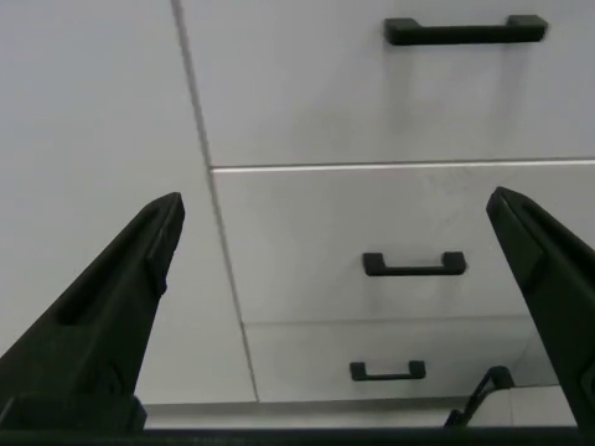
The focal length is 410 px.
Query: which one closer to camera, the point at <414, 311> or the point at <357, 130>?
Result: the point at <357, 130>
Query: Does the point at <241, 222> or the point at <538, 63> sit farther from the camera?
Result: the point at <241, 222>
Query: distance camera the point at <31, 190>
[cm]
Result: 34.3 cm
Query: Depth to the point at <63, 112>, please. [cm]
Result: 29.9 cm
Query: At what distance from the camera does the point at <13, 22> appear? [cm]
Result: 26.2 cm
